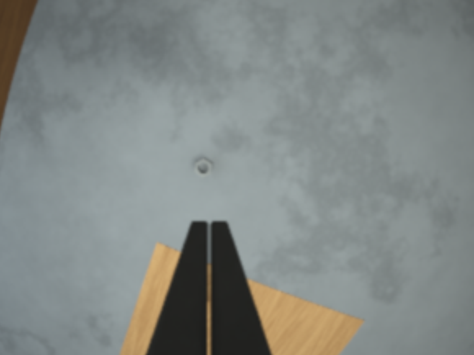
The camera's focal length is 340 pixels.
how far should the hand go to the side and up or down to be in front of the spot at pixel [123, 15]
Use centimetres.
left: 8.4 centimetres; up: 7.2 centimetres

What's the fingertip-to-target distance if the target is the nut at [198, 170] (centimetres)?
20.8 centimetres

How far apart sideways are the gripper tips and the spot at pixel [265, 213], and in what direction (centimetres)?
right: 5.7 centimetres

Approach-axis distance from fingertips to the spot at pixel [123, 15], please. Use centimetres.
24.8 centimetres

